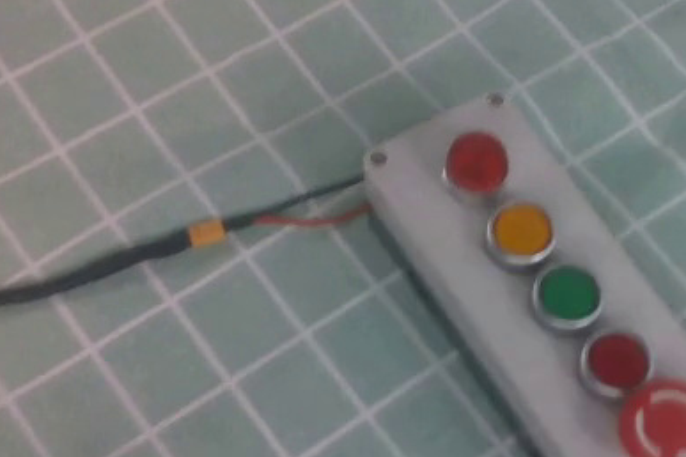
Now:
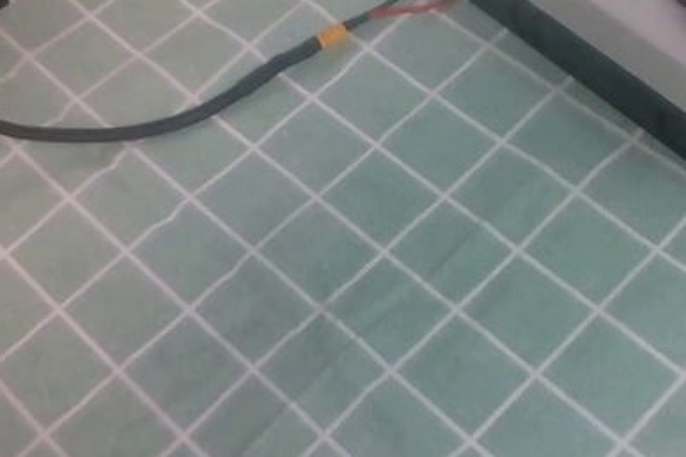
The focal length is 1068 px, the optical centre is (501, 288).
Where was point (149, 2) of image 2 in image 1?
[7, 119]
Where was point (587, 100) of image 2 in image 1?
[465, 384]
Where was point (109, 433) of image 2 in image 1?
out of view
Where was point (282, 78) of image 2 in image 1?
[141, 268]
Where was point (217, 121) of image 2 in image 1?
[55, 303]
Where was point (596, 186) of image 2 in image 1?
out of view
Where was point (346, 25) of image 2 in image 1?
[225, 225]
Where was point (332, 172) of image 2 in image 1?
[175, 407]
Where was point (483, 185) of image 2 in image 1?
out of view
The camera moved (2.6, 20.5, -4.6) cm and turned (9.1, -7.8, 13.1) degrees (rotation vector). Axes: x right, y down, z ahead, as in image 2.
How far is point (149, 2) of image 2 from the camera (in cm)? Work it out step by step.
Match in image 1: (7, 119)
Lens distortion: small
With the camera's turn undone = (7, 119) rotated by (-9.1, 7.8, -13.1) degrees = (170, 387)
Shift in y = 387 − 2 = 385 px
Pixels from centre = 387 − 288 = 99 px
Depth = (focal length × move down − pixels from centre × move ahead) / shift = (1068 × 20.5 − 99 × (-4.6)) / 385 = (21894 − (-455.4)) / 385 = 22349.4 / 385 = 58.1 cm
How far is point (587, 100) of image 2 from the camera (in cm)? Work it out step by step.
Match in image 1: (465, 384)
Lens distortion: small
With the camera's turn undone = (465, 384) rotated by (-9.1, 7.8, -13.1) degrees = (654, 548)
Shift in y = 548 − 100 = 448 px
Pixels from centre = 548 − 288 = 260 px
Depth = (focal length × move down − pixels from centre × move ahead) / shift = (1068 × 20.5 − 260 × (-4.6)) / 448 = (21894 − (-1196)) / 448 = 23090 / 448 = 51.5 cm
